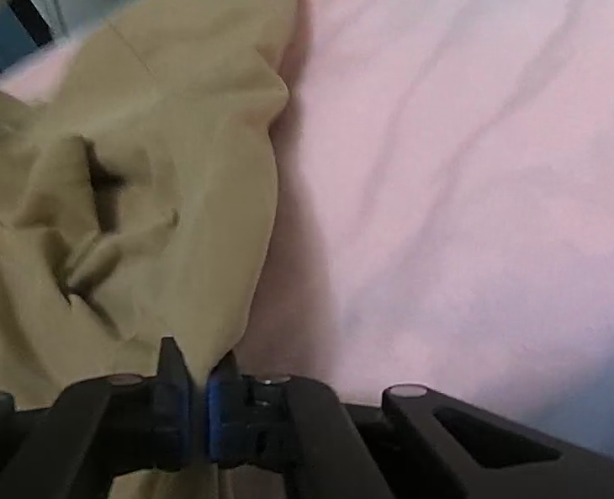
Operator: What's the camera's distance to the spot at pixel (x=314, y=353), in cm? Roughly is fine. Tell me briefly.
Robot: The z-distance from the camera to the spot at pixel (x=314, y=353) is 18 centimeters.
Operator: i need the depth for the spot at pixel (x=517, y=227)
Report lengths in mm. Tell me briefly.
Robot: Seen from the camera, the spot at pixel (x=517, y=227) lies at a depth of 177 millimeters.
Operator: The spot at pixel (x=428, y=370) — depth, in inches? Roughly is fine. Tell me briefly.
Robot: The z-distance from the camera to the spot at pixel (x=428, y=370) is 7 inches.
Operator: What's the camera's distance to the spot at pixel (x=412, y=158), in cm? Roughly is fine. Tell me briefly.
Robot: The distance from the camera to the spot at pixel (x=412, y=158) is 21 centimeters.
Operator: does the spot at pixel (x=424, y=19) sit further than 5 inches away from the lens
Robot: yep
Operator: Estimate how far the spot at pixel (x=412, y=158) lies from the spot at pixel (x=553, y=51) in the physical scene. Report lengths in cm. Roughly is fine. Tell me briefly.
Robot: distance from the spot at pixel (x=553, y=51) to the spot at pixel (x=412, y=158) is roughly 7 centimeters
